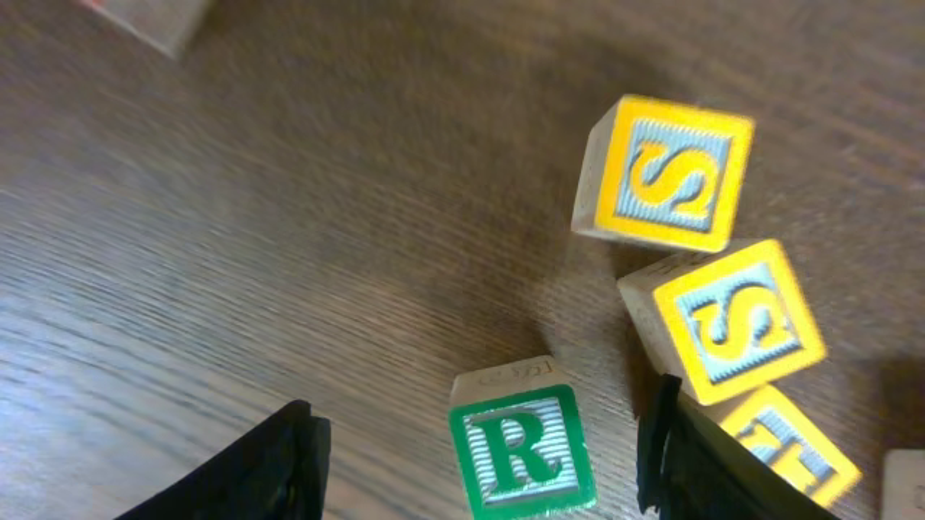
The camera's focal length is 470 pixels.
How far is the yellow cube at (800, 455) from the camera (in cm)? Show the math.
Real span ≈ 3.2 cm
Opposite edges: (739, 398), (842, 493)
Span in the image = √((842 - 739)² + (493 - 398)²) = 140 px
Distance = focal length · real span / span in the image = 470 · 3.2 / 140 = 10.7 cm
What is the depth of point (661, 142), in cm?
10.7
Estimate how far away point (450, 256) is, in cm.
14.2
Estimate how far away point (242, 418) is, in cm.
14.6
